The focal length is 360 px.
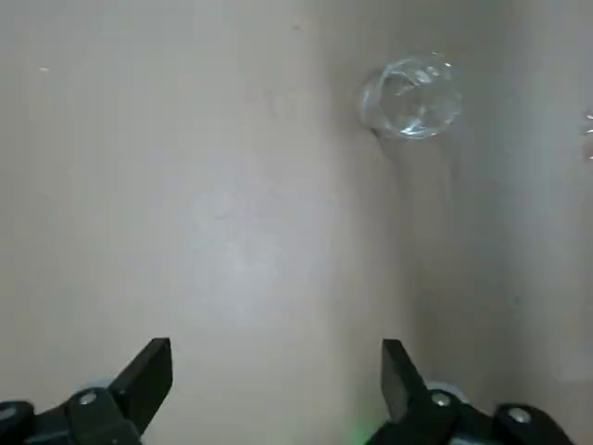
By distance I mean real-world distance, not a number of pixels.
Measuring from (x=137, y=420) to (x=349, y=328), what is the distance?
517 mm

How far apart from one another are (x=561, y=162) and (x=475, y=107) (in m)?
0.16

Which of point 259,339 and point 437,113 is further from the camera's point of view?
point 259,339

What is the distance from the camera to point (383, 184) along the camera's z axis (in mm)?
541

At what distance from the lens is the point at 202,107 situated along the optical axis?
514 mm

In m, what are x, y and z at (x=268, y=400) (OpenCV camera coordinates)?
(-0.053, 0.305, 0.634)

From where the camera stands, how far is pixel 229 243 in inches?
22.19

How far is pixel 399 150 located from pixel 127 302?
1.624 feet

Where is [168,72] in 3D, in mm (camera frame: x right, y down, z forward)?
(-183, -217, 502)

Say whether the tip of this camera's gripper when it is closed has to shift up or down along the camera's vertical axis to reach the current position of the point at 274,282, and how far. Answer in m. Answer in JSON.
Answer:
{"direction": "down", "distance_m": 0.037}

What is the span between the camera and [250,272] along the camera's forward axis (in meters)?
0.57

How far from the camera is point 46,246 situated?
0.56 metres

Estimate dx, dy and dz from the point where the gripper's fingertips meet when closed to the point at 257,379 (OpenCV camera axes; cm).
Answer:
(-6.3, 21.4, 46.8)

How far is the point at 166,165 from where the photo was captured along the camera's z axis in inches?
21.02

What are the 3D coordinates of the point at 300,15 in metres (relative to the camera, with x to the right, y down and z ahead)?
(0.003, -0.288, 0.484)

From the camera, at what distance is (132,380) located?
108mm

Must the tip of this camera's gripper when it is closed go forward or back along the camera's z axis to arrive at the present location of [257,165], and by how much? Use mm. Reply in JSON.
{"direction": "forward", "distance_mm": 378}

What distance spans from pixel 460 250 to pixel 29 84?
0.69 meters

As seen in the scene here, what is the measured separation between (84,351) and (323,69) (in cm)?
60.1

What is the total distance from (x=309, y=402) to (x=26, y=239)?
54.0 centimetres

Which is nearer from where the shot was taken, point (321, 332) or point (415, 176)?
point (415, 176)

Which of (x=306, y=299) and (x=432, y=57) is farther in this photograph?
(x=306, y=299)

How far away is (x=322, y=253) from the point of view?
22.33 inches

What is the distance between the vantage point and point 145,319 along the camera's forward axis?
0.60 metres

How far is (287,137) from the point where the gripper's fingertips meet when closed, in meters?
0.41
